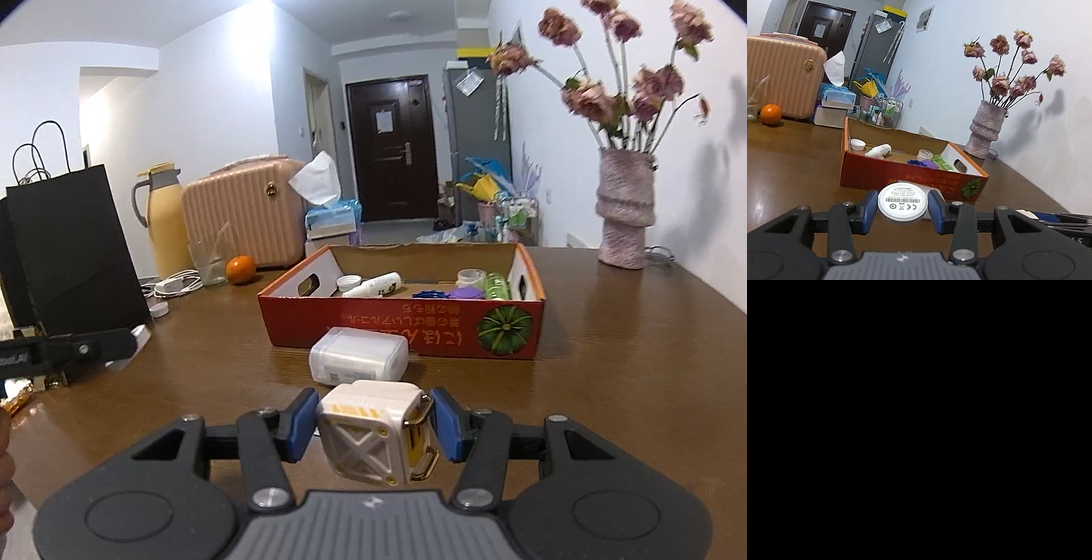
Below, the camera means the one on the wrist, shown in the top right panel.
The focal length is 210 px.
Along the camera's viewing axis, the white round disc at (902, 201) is 15 cm out.
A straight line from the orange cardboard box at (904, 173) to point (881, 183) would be 5 cm long.
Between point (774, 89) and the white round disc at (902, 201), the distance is 57 cm.
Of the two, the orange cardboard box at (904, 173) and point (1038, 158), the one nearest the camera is the orange cardboard box at (904, 173).
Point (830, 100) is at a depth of 58 cm.
